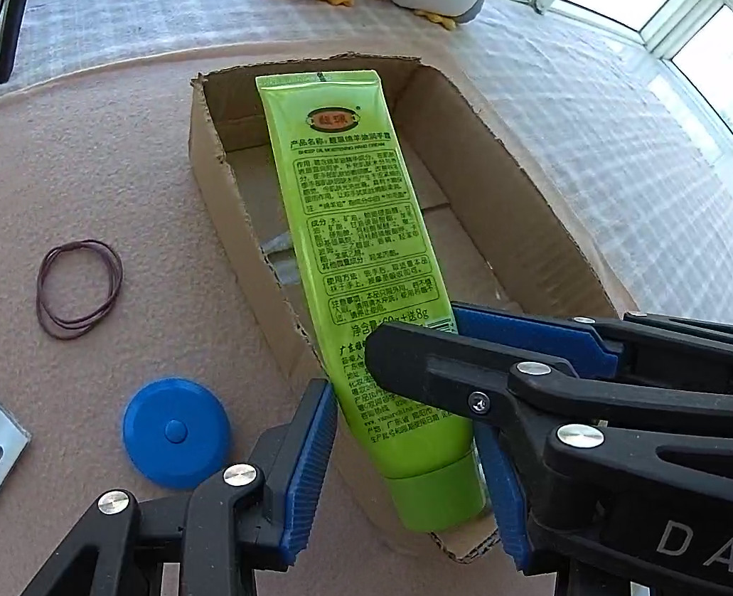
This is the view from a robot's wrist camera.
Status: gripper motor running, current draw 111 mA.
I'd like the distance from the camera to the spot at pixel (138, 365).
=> 0.190 m
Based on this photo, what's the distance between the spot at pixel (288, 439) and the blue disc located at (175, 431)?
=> 0.105 m
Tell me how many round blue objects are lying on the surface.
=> There is one round blue object on the surface.
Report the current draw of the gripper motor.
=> The gripper motor is drawing 111 mA.
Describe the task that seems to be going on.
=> A gripper seems to be moving a tube of hand cream into or out of a cardboard box.
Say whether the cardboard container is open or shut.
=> The cardboard container is open at the top.
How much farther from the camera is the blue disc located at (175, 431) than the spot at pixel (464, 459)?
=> 0.050 m
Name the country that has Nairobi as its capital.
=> Nairobi is the capital of Kenya.
